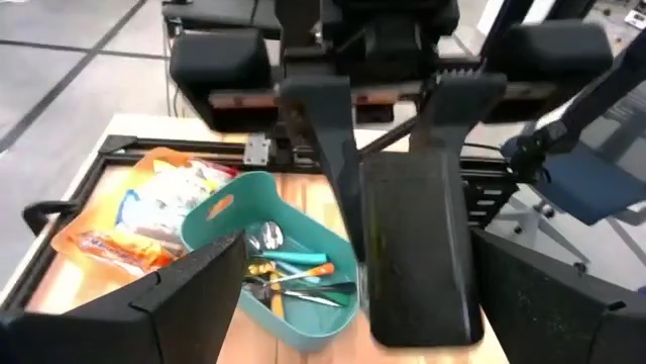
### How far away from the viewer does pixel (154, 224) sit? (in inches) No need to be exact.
20 inches

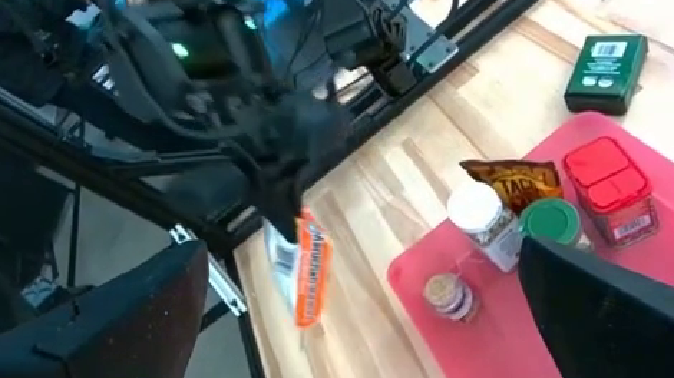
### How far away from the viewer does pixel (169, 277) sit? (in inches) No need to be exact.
3 inches

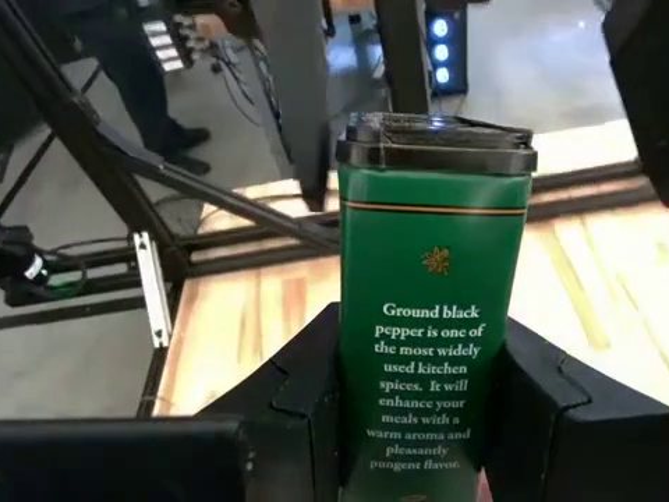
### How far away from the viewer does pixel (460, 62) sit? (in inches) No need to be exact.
85 inches

